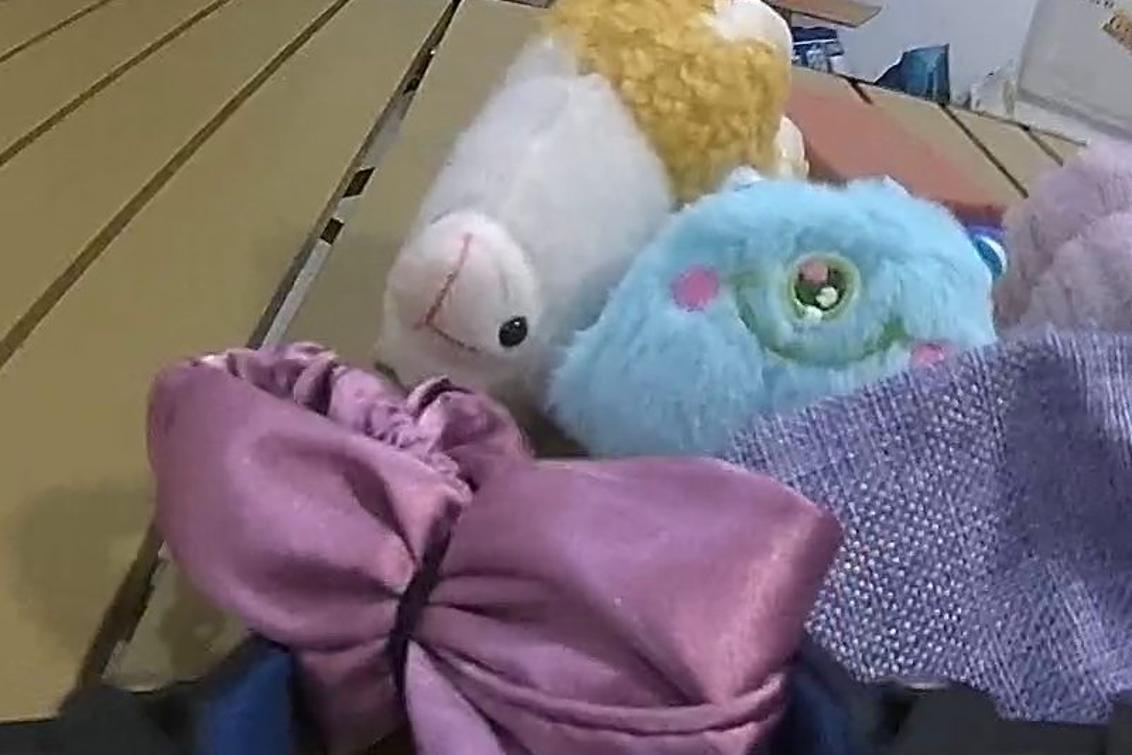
Operator: When swapping the white plush sheep and the blue plush, which object travels toward the right of the frame: the white plush sheep or the blue plush?
Robot: the white plush sheep
Operator: Hit the lilac woven pouch @ <1080, 506> from its left side, as seen in the image: would it move toward the picture's middle?
Robot: no
Operator: Someone behind the camera has a finger on the pink satin drawstring pouch @ <543, 605>. Should I tell them to slide it left or right to reach the blue plush?
Robot: right
Operator: To get the pink satin drawstring pouch @ <543, 605> sharp after focusing on the blue plush, would the focus have to move farther out?
Robot: no
Operator: Sweeping a sheet leftward across the whole view, which ends up covered last: the white plush sheep or the lilac woven pouch @ <1080, 506>?
Robot: the white plush sheep
Operator: A shout from the camera bounces off each object. Which of the blue plush or the pink satin drawstring pouch @ <543, 605> sends its echo back slower?
Robot: the blue plush
